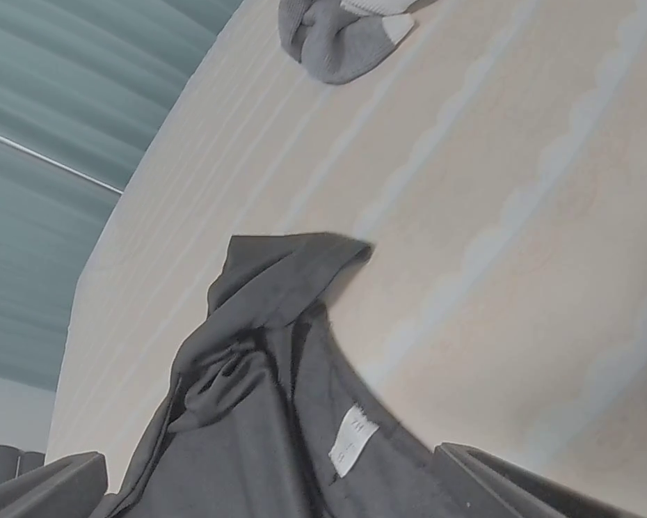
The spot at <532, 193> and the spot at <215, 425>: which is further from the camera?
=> The spot at <215, 425>
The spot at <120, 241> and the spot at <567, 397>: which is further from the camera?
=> The spot at <120, 241>
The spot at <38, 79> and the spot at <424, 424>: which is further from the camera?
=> The spot at <38, 79>
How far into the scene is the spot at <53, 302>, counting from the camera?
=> Roughly 62.4 inches
